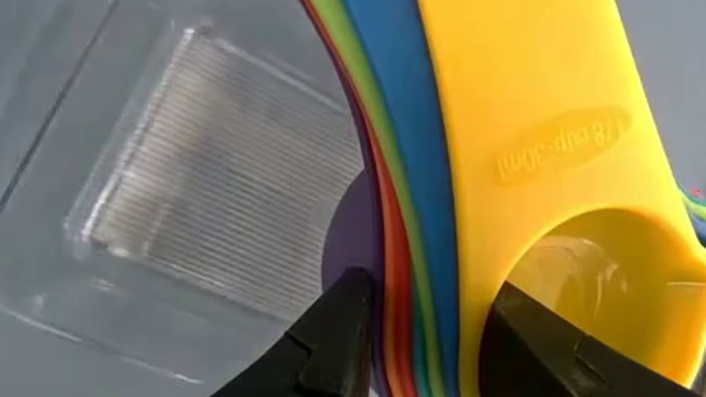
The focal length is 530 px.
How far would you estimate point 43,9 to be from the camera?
0.250 meters

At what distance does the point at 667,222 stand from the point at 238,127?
0.219m

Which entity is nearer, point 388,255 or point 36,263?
point 388,255

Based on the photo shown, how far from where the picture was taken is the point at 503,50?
0.278ft

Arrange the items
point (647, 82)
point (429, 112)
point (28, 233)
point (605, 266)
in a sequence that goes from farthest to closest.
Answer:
point (647, 82), point (28, 233), point (605, 266), point (429, 112)

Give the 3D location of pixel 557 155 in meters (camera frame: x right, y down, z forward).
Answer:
(0.035, -0.007, 0.088)

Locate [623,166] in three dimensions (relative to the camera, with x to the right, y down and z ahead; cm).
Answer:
(4.7, -0.6, 9.1)

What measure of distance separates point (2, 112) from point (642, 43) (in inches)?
15.55

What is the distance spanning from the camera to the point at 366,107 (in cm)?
8.8

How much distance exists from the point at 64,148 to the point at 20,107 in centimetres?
2.5

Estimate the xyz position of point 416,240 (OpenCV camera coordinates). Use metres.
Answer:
(0.011, 0.007, 0.089)

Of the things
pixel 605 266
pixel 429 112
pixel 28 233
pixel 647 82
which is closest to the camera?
pixel 429 112

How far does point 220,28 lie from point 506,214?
0.227 meters

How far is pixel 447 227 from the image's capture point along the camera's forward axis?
8.8 cm

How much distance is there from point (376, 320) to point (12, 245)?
0.210 meters

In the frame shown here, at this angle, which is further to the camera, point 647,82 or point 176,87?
point 647,82

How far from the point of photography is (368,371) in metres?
0.087

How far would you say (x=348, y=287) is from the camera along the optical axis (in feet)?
0.310

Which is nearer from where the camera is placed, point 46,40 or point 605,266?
point 605,266

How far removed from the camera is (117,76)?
0.259 metres

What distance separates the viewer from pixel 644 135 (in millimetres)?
90

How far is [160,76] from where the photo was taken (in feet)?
0.870

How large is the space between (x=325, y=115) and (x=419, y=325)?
21.1 centimetres
